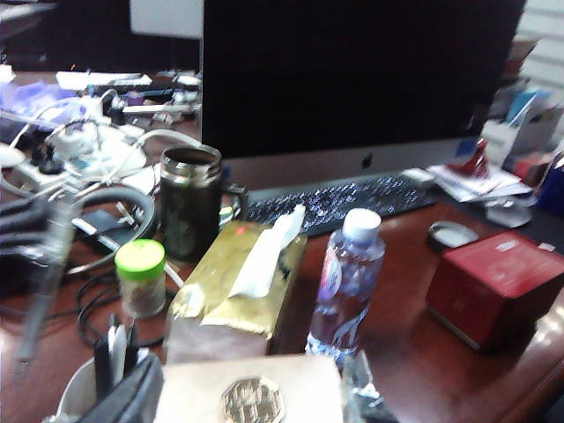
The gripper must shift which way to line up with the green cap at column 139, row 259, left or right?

left

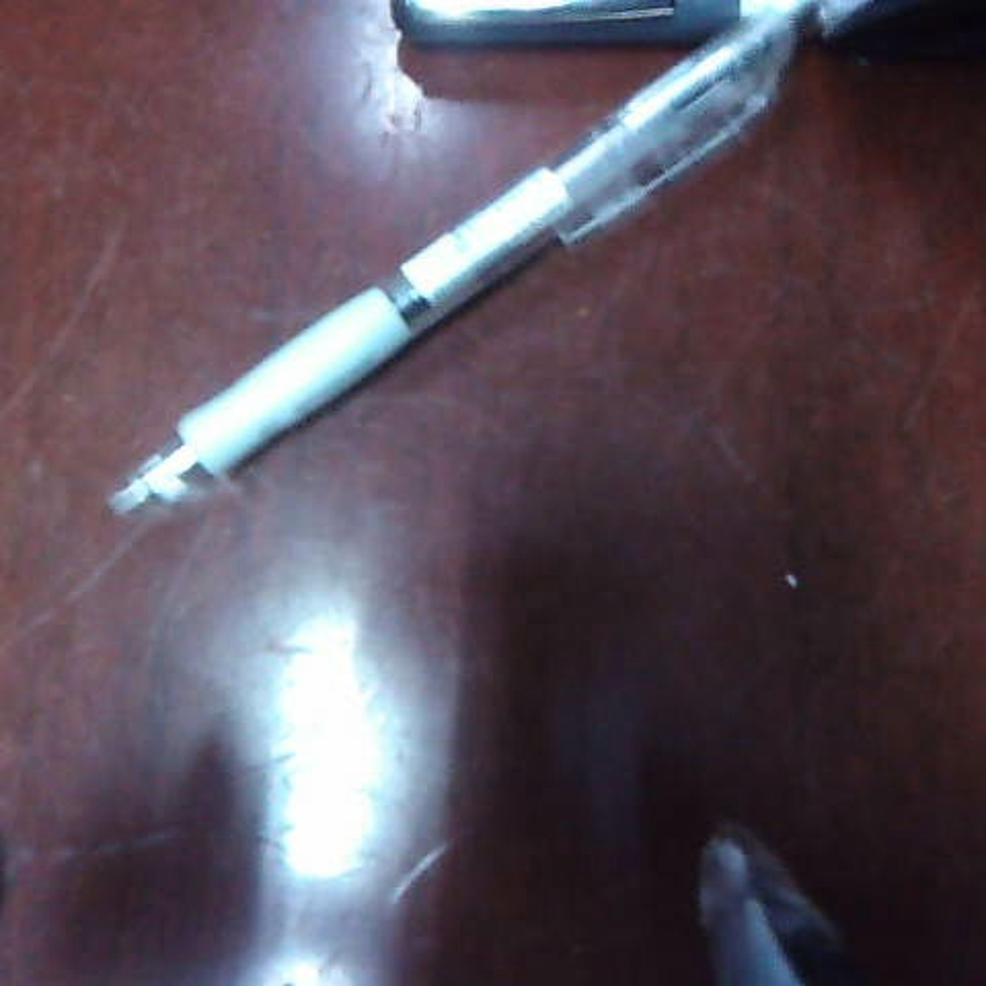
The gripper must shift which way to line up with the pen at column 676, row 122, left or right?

right

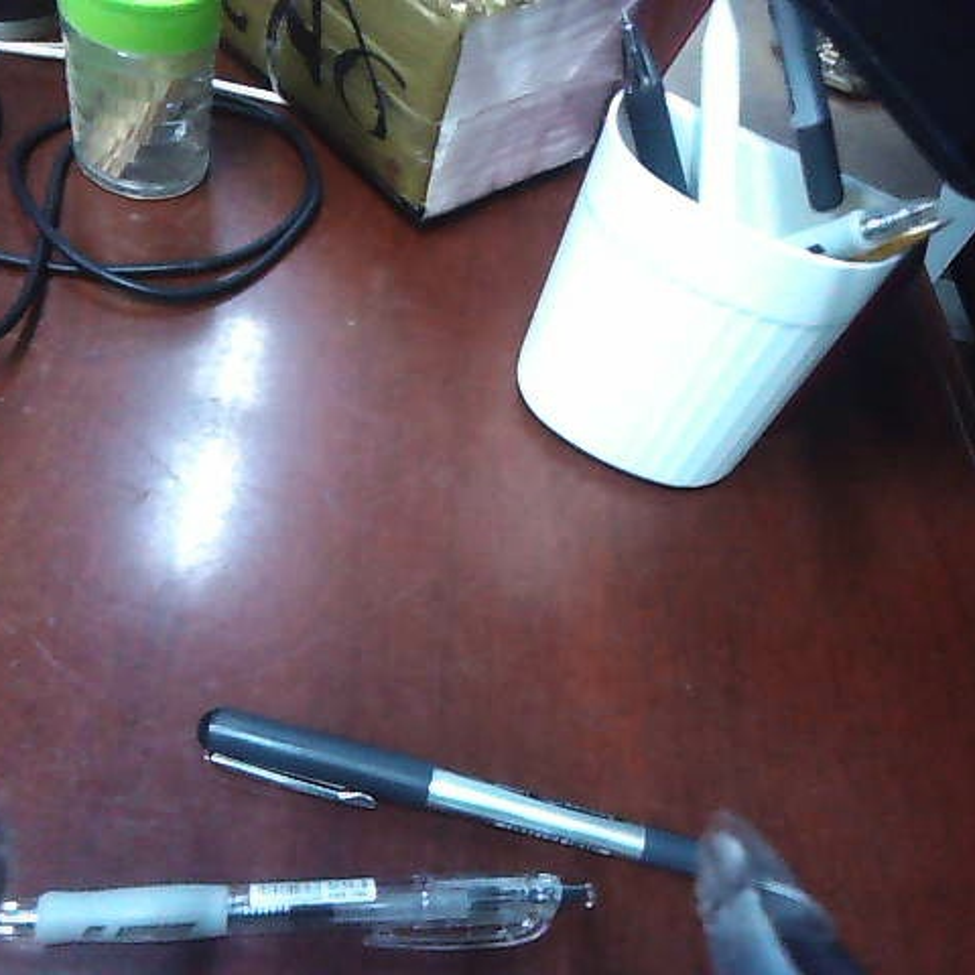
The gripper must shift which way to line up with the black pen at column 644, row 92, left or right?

right

